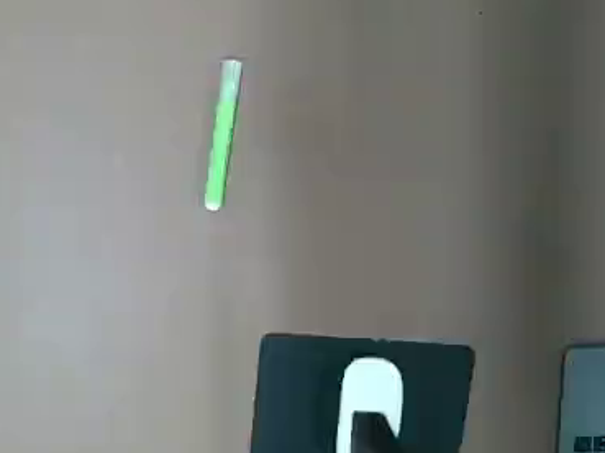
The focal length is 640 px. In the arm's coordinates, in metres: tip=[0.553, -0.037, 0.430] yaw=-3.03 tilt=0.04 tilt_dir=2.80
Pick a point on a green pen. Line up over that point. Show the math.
Green pen: pixel (230, 68)
Spot straight below the gripper: (193, 204)
Error right in the picture: about 0.034 m
Error up in the picture: about 0.121 m
Picture right, in the arm's axes = (cos(yaw), sin(yaw)) = (cos(-3.03), sin(-3.03)) = (-0.994, -0.111)
Picture up, in the arm's axes = (-sin(yaw), cos(yaw)) = (0.111, -0.994)
Move = error right * picture right + error up * picture up = 0.034 * (-0.994, -0.111) + 0.121 * (0.111, -0.994) = (-0.020, -0.124) m
Goal = tip + move = (0.553, -0.037) + (-0.020, -0.124) = (0.533, -0.161) m
Length of the move = sqrt((-0.020)^2 + (-0.124)^2) = 0.126 m
Lined up to begin with (within 0.02 m)? 0.126 >= 0.02, so no
